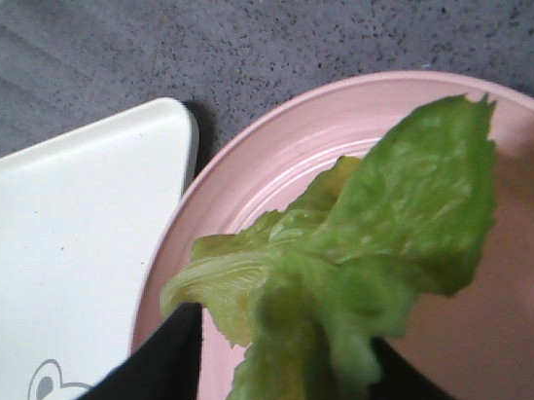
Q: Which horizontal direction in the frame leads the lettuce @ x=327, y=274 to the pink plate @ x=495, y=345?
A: Right.
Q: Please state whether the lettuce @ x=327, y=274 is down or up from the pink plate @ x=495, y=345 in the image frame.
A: Up.
